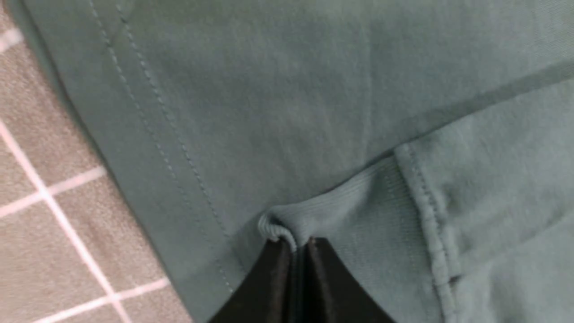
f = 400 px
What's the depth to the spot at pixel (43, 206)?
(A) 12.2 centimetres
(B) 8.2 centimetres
A

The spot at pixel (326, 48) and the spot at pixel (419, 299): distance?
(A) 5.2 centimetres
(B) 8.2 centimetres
B

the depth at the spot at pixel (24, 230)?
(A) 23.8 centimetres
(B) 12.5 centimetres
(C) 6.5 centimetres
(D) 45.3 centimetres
B

